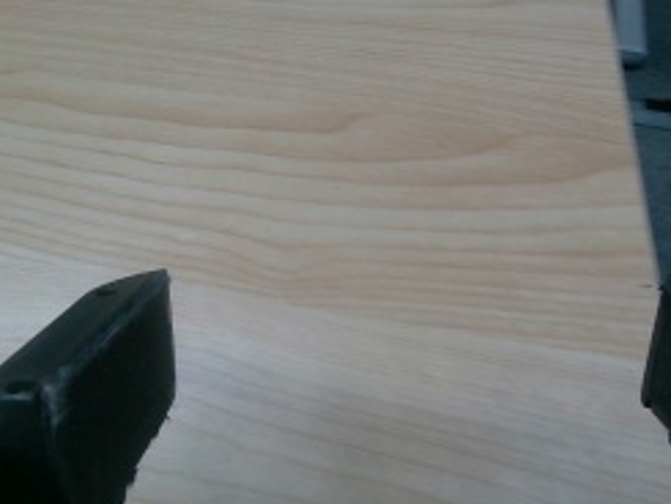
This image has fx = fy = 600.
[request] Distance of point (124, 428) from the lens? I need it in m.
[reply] 0.078 m
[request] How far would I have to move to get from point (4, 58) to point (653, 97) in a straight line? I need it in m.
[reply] 1.328 m
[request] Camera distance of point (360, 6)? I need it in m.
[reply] 0.267 m
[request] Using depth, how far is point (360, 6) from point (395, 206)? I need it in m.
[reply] 0.127 m
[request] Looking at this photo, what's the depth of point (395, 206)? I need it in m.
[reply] 0.183 m
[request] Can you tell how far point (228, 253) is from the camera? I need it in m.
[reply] 0.170 m
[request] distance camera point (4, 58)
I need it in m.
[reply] 0.238 m
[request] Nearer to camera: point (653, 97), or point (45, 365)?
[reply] point (45, 365)
